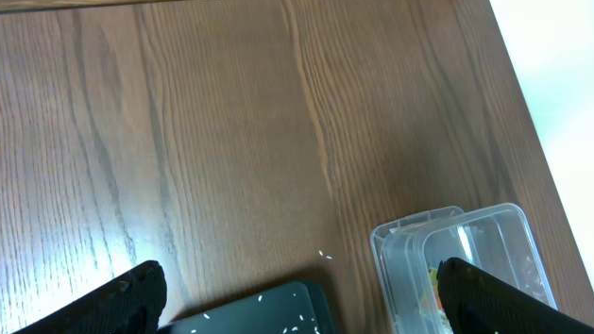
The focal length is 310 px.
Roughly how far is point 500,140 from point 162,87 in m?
0.479

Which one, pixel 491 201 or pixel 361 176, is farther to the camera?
pixel 491 201

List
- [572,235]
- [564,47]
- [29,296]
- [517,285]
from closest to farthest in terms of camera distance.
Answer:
1. [29,296]
2. [517,285]
3. [564,47]
4. [572,235]

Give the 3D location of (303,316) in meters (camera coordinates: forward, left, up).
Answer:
(0.352, -0.008, -0.173)

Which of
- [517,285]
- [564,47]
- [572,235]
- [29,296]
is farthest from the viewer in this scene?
[572,235]

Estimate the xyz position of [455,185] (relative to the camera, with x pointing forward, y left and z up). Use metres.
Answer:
(0.426, -0.222, -0.026)

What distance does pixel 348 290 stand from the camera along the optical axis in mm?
371

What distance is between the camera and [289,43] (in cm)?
41.9

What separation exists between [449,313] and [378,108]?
0.364 metres

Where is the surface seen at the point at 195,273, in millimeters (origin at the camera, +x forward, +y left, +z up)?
(344, 115, -120)

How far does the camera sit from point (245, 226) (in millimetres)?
364

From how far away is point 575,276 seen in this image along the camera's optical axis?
43.6 centimetres

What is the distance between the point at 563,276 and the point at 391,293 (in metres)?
0.271

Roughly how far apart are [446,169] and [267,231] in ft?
0.862

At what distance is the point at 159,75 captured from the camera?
379 millimetres

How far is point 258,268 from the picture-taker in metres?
0.358

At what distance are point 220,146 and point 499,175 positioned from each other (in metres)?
0.396

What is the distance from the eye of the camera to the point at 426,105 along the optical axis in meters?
0.441

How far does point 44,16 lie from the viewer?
1.202 ft

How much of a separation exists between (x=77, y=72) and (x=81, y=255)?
212 mm

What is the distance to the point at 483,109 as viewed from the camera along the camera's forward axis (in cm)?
45.8

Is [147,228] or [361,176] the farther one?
[361,176]

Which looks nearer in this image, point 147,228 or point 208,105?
point 147,228
